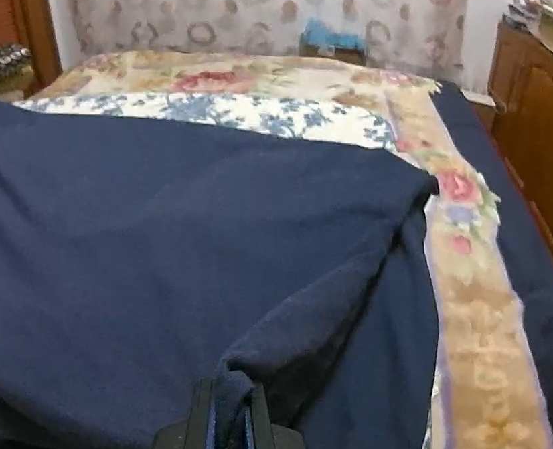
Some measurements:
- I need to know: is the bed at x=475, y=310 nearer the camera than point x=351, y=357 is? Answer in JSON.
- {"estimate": false}
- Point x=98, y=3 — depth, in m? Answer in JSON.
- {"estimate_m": 1.98}
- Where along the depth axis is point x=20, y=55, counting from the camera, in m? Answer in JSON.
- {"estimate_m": 0.47}
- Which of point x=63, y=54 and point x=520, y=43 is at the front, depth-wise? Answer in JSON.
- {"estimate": "point x=520, y=43"}
